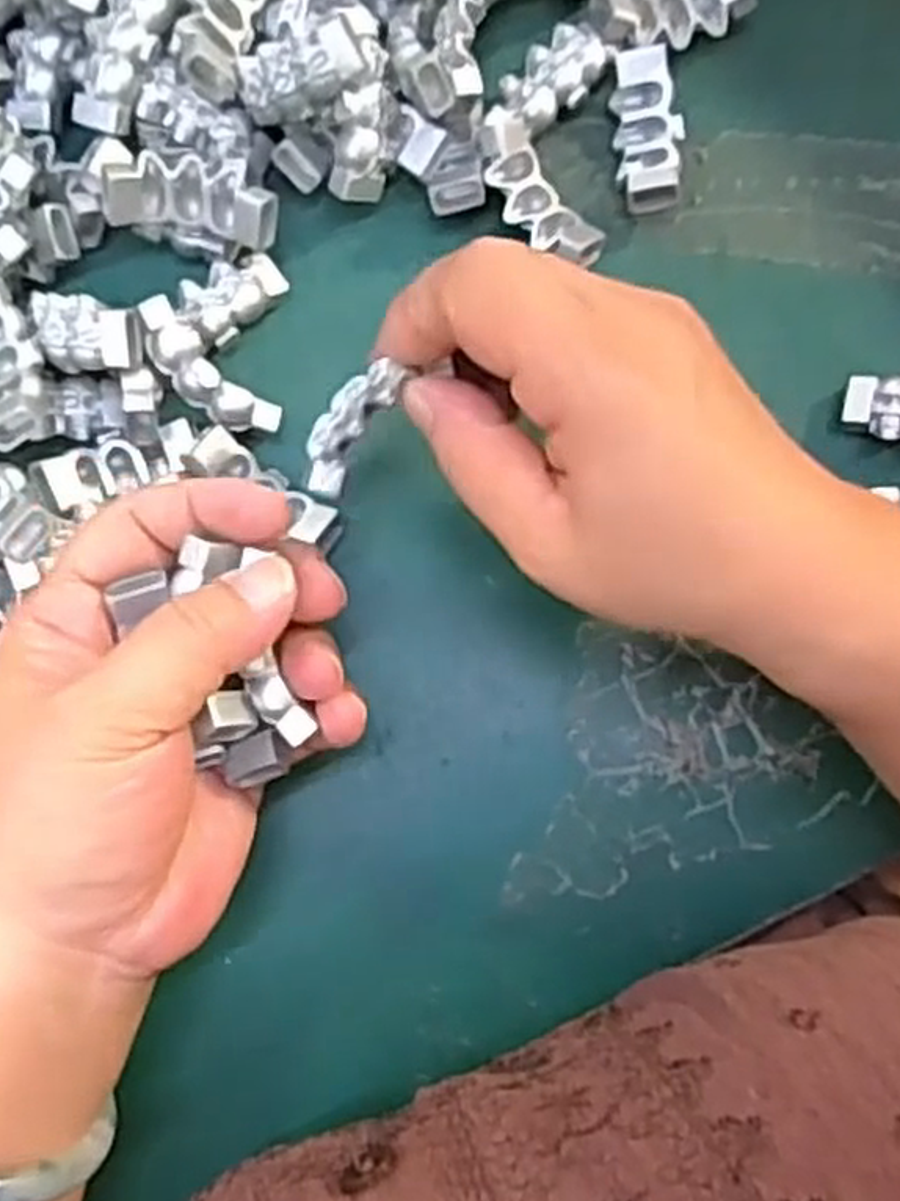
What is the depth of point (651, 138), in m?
0.330
